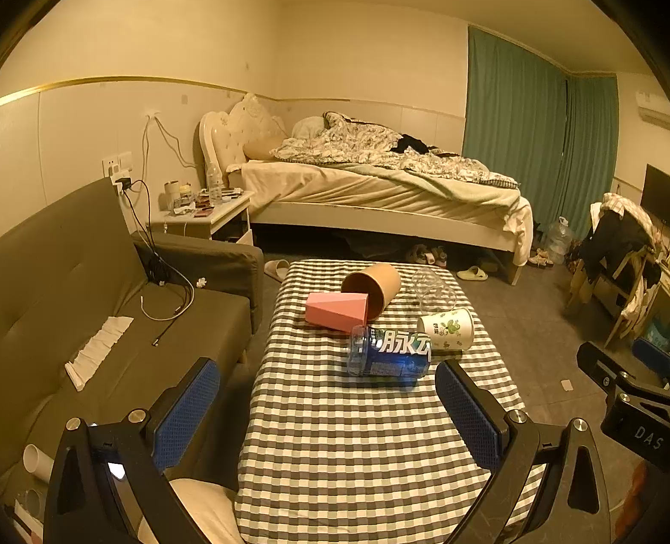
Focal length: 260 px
<question>Let me know the depth of the checked-cloth table at pixel (362,446). Reply in plain English.</question>
<answer>The camera sees the checked-cloth table at pixel (362,446) at a depth of 0.26 metres.</answer>
<question>So how far is the point at (437,142) from the point at (315,164)? Reply in plain English.</question>
<answer>Between the point at (437,142) and the point at (315,164), the distance is 1.88 metres.</answer>
<question>quick check: the point at (147,159) or the point at (437,142) closer to cam? Reply in plain English.</question>
<answer>Between the point at (147,159) and the point at (437,142), the one closer to the camera is the point at (147,159).</answer>
